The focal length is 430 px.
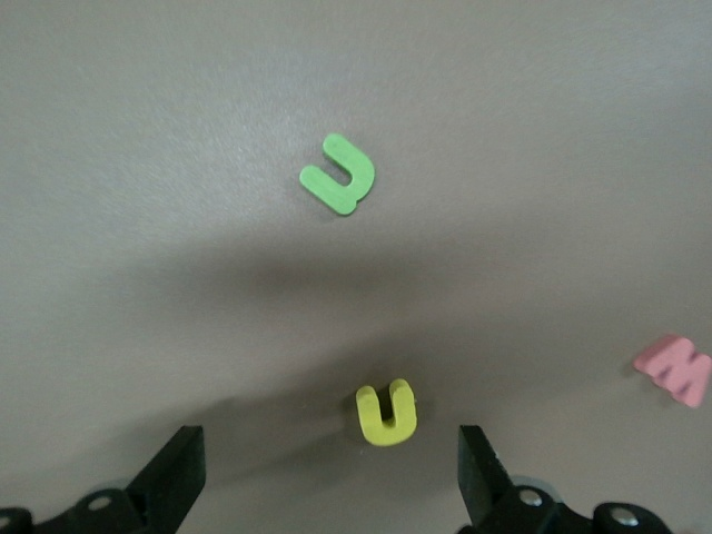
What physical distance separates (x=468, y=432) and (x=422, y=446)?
55mm

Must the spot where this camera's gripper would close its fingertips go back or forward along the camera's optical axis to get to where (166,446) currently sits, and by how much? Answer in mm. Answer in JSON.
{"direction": "back", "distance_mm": 32}

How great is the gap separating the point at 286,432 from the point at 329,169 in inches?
4.30

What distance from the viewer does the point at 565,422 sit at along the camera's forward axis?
0.200 meters

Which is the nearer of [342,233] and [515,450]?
[342,233]

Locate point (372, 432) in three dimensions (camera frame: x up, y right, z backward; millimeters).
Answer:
(-66, 5, -177)

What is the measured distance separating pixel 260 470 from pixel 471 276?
0.395 ft

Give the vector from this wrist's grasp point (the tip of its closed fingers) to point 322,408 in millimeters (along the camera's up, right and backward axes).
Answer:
(5, -5, -16)

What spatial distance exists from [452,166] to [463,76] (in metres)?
0.036

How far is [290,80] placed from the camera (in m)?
0.162

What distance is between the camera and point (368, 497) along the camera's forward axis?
18.9 centimetres

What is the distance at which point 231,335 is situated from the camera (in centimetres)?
17.1

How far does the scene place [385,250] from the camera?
0.176 metres

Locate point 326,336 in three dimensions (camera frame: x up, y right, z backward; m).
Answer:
(-0.026, -0.014, -0.177)

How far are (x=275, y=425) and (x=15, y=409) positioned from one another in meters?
0.097

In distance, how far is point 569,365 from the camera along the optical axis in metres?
0.196

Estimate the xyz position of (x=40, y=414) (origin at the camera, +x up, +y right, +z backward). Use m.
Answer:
(-0.054, -0.122, -0.163)

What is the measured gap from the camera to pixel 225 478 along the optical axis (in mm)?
178

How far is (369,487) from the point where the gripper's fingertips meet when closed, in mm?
44

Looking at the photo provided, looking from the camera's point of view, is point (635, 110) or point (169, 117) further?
point (635, 110)

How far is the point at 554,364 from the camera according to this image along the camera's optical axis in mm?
195

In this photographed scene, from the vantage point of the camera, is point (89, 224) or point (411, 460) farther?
point (411, 460)

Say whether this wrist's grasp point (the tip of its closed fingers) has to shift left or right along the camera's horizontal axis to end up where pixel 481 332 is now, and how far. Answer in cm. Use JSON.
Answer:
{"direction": "right", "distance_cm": 6.3}

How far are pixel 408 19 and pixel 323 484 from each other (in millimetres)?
194

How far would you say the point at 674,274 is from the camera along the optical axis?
0.199m
